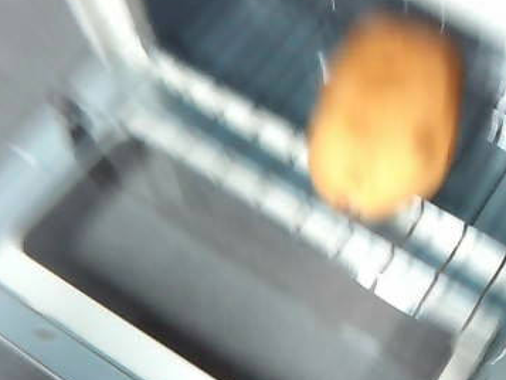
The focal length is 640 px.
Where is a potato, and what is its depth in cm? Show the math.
Position in the image: (383, 115)
Endpoints: (316, 101), (457, 139)
Size in the image = √((457 − 316)² + (139 − 101)²) = 146 px
Physical size ≈ 6.5 cm
Depth = focal length × physical size ÷ size in the image = 640 × 6.5 ÷ 146 = 28.5 cm
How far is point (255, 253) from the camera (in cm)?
37.0
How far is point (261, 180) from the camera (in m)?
0.339
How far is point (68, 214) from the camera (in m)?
0.373
